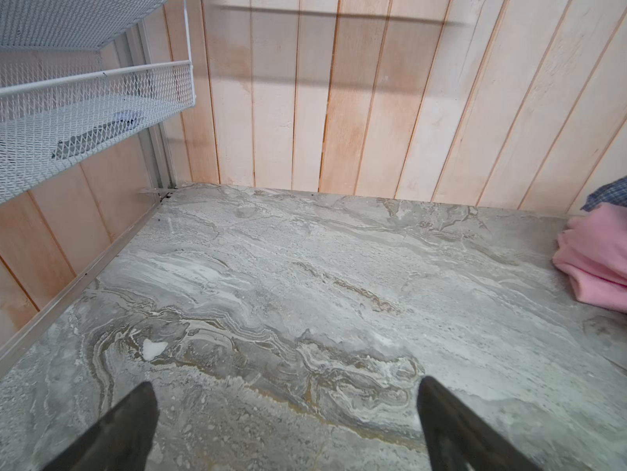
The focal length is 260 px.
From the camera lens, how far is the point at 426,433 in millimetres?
92

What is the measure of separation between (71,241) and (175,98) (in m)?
0.216

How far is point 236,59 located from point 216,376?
1.298ft

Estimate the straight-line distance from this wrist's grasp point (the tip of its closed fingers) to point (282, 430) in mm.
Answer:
110

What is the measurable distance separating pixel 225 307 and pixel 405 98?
1.224 ft

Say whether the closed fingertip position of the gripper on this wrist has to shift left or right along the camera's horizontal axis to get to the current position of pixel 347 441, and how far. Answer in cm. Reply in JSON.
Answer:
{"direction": "right", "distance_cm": 3.2}

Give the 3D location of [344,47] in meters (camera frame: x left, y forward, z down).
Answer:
(-0.040, 0.380, -0.245)

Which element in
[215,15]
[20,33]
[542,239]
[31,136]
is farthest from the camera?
[542,239]

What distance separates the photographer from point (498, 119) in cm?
42.4

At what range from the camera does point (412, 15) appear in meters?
0.363

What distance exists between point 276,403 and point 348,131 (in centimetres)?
37.4

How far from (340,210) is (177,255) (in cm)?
24.0

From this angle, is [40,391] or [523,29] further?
[523,29]

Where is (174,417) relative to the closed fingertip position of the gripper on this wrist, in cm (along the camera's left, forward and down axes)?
(8.6, 7.9, 6.5)

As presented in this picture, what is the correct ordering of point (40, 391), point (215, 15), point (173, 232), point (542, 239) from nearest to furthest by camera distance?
1. point (40, 391)
2. point (173, 232)
3. point (215, 15)
4. point (542, 239)

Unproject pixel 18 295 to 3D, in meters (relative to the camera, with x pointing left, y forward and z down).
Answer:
(0.315, 0.247, 0.059)

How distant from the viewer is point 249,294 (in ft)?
0.865

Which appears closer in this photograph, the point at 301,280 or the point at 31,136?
the point at 31,136

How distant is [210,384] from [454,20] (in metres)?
0.480

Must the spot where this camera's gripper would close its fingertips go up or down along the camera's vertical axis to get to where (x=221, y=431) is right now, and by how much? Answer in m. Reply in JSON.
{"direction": "down", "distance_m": 0.071}

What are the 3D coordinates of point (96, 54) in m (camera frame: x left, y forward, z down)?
(0.256, 0.288, -0.199)

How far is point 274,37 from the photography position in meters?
0.372

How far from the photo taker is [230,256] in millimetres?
306

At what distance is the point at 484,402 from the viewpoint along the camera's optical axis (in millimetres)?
210

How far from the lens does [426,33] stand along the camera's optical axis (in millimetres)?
373

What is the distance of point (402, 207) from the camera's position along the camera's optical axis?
1.439ft
